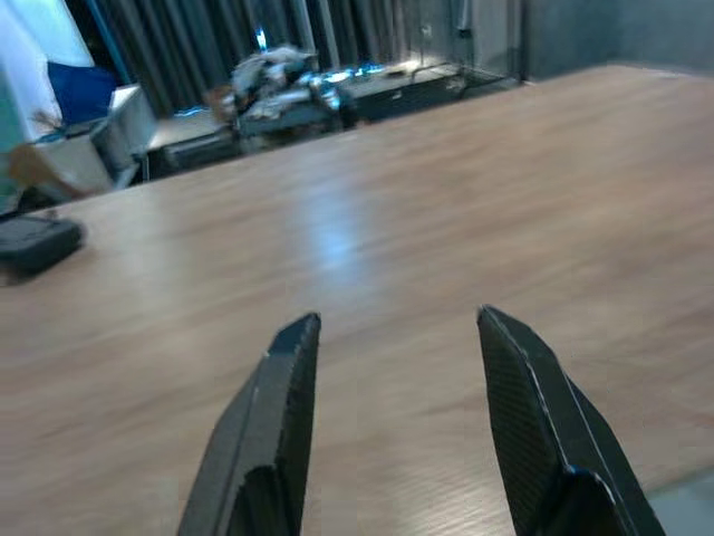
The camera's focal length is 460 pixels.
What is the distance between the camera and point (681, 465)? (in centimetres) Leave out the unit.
20.0
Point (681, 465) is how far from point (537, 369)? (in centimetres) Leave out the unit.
17.8
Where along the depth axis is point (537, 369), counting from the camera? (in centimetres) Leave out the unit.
7.9
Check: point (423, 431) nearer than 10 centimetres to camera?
no
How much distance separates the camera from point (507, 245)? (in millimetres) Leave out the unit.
378
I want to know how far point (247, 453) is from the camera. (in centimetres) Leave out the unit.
6.6
